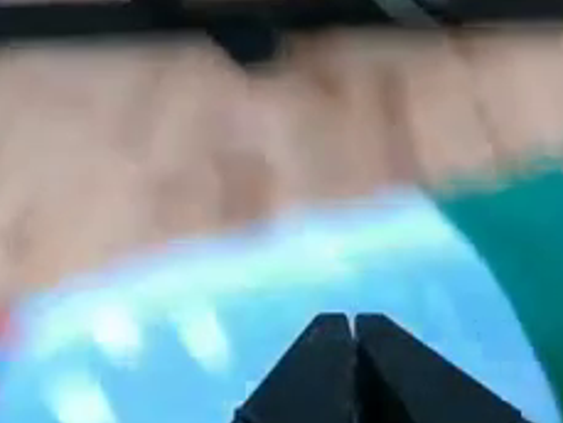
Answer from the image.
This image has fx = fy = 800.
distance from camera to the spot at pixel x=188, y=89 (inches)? 23
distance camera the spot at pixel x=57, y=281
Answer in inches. 16
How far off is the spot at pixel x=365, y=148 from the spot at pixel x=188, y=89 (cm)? 15
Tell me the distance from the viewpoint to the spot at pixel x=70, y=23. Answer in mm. 664
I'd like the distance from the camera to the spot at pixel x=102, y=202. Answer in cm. 48
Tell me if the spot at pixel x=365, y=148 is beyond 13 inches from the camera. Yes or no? Yes
